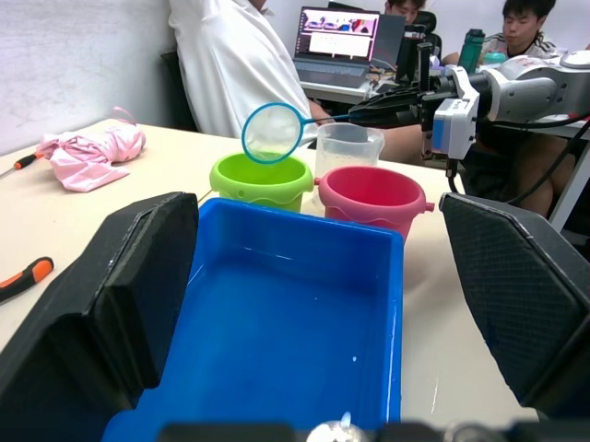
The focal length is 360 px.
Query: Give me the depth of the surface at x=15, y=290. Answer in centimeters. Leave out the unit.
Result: 33.3
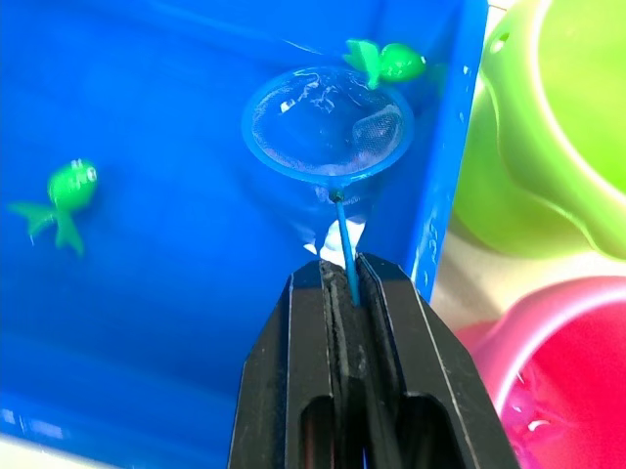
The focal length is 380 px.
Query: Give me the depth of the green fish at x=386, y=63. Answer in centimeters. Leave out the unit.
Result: 17.5
